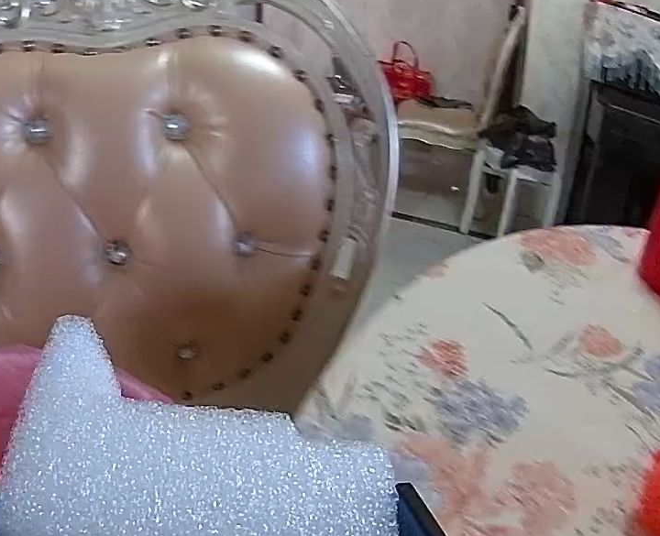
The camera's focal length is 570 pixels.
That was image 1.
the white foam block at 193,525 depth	94 mm
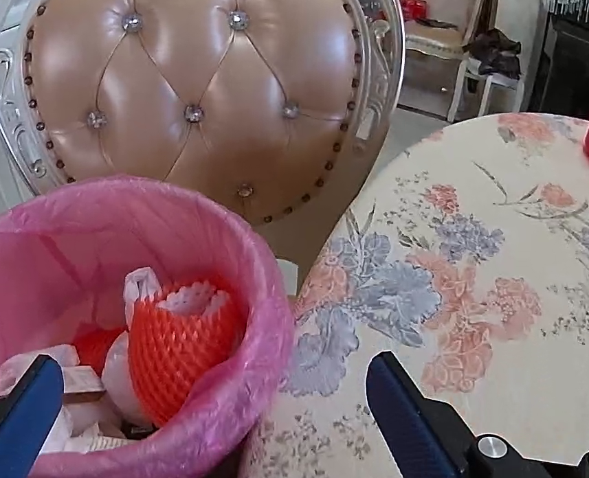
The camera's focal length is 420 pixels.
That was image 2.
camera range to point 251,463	203 mm
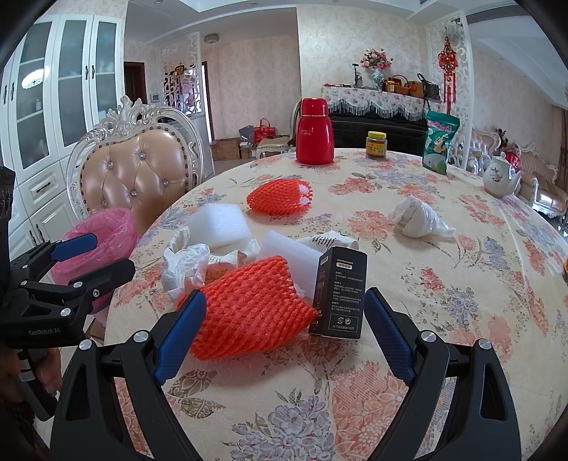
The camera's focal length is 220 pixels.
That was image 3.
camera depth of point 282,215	431 mm
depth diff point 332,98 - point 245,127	-1717 mm
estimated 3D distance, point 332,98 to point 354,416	2580 mm
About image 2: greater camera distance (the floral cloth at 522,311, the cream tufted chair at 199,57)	the cream tufted chair
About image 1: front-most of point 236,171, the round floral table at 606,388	the round floral table at 606,388
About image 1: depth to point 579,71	2315 mm
